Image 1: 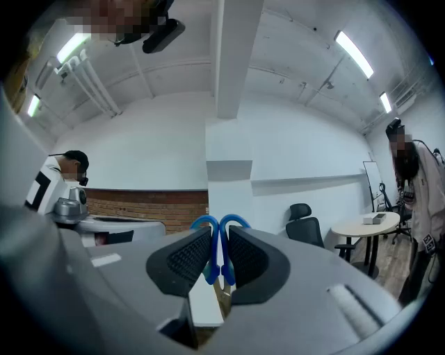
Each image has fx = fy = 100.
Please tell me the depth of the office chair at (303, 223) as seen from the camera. The distance between the lens and the office chair at (303, 223) is 93.8 centimeters.
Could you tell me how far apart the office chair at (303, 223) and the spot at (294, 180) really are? The distance separating the office chair at (303, 223) and the spot at (294, 180) is roughly 53.3 centimeters.
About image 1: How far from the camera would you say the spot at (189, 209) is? The distance from the camera to the spot at (189, 209) is 104.6 centimeters.
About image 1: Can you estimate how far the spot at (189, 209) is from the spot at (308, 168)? Measured point to point, the spot at (308, 168) and the spot at (189, 209) are 151.1 centimeters apart.
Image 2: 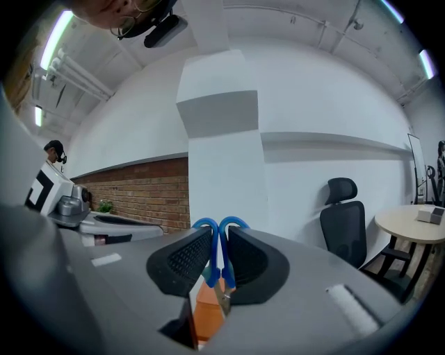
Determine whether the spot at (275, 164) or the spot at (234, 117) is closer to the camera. From the camera's viewpoint, the closer of the spot at (275, 164) and the spot at (234, 117) is the spot at (234, 117).
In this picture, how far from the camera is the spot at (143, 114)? The depth of the spot at (143, 114) is 75.8 centimeters.
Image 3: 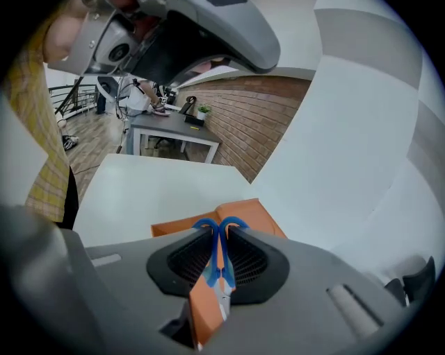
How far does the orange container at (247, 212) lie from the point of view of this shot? The range from the camera to the orange container at (247, 212) is 23.4 centimeters.
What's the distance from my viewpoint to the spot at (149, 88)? The depth at the spot at (149, 88) is 72.5 centimeters.
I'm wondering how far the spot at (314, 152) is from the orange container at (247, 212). The orange container at (247, 212) and the spot at (314, 152) are 30.7 centimeters apart.
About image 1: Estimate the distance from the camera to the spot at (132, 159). The depth of the spot at (132, 159) is 101.7 centimeters.
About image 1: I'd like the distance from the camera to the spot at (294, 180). From the lens, the spot at (294, 180) is about 119.1 centimeters away.
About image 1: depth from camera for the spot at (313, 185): In camera coordinates, the spot at (313, 185) has a depth of 119.6 centimeters.
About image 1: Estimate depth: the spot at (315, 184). As far as I can tell, the spot at (315, 184) is 120.3 centimeters from the camera.
